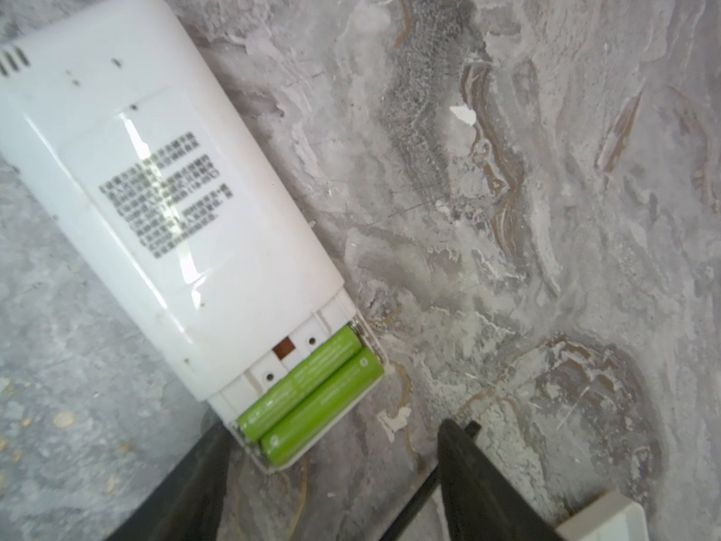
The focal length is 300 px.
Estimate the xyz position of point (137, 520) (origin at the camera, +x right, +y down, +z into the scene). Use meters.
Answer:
(-0.046, 0.048, 0.059)

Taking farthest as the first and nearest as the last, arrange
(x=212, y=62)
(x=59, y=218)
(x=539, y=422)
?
(x=539, y=422)
(x=212, y=62)
(x=59, y=218)

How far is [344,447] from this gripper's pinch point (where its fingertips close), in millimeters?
21

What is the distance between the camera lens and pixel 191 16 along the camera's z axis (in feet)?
0.29

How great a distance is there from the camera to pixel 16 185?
7.4cm

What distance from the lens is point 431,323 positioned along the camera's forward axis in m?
0.12

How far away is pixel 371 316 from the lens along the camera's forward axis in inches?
4.51

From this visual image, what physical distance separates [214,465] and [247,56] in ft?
0.39

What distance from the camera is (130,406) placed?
0.280ft

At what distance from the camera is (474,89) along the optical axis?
0.13m

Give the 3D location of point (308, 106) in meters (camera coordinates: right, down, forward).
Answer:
(-0.019, -0.054, 0.104)

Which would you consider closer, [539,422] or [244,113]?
[244,113]

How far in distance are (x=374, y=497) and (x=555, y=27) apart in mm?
206

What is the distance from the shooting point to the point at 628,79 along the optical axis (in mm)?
166

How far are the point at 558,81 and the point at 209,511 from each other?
20.6 centimetres

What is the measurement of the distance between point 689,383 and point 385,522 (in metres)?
0.19

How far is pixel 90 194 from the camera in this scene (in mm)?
67

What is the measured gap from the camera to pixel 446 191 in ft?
0.41

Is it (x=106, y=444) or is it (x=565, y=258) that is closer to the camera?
(x=106, y=444)

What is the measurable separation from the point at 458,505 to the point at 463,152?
0.12 m

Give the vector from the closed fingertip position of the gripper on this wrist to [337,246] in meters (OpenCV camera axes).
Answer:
(0.001, -0.057, 0.014)

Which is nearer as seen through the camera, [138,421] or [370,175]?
[138,421]

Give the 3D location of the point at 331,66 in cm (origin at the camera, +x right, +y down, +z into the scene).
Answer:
(-1.1, -6.9, 10.7)

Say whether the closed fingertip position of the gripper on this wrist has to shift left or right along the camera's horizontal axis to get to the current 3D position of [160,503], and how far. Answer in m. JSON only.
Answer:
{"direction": "left", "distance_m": 0.033}

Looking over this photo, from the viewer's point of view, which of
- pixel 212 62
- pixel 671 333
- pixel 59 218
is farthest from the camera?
pixel 671 333

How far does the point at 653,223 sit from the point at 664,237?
0.036ft

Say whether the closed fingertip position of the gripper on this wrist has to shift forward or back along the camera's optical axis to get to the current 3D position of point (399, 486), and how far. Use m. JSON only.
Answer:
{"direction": "forward", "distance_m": 0.026}
